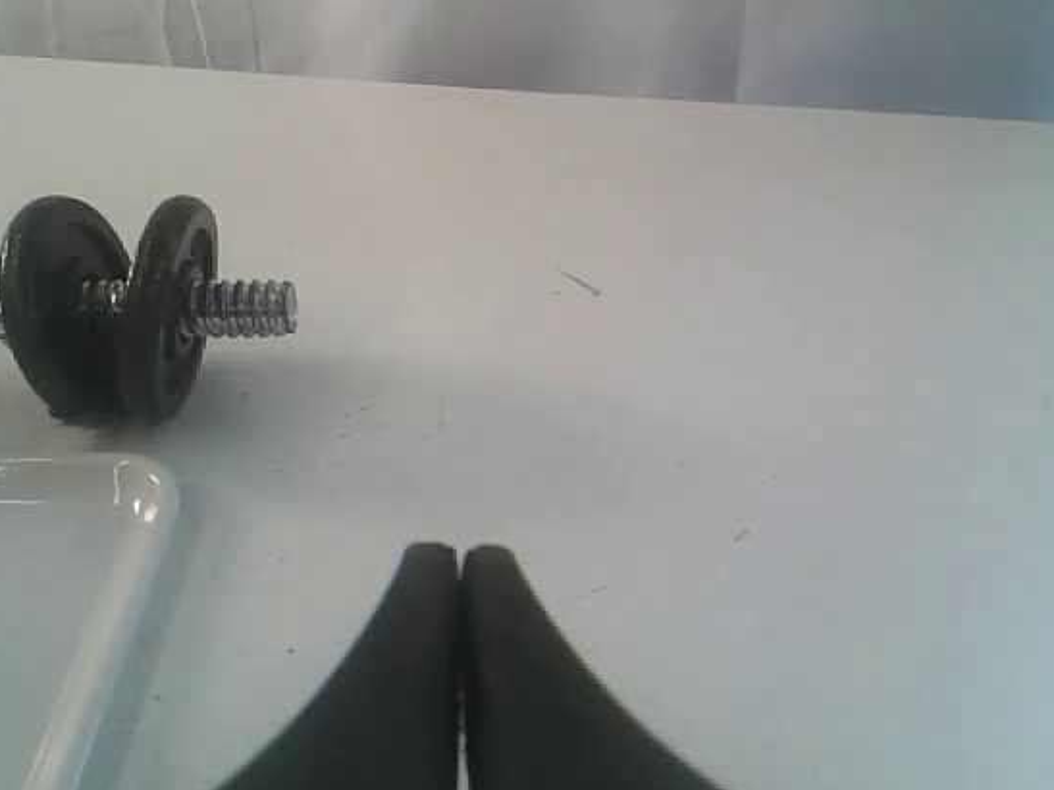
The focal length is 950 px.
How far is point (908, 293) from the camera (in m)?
0.468
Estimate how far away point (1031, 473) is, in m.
0.367
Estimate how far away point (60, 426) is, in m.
0.397
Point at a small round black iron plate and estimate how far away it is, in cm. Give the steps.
Position in the image: (60, 245)
Edge pixels: (57, 417), (66, 196)
Span in pixels = √((66 - 57)² + (417 - 196)²) = 221 px
Physical span ≈ 8.5 cm
Depth = focal length × physical span / span in pixels = 950 × 8.5 / 221 = 36.5 cm
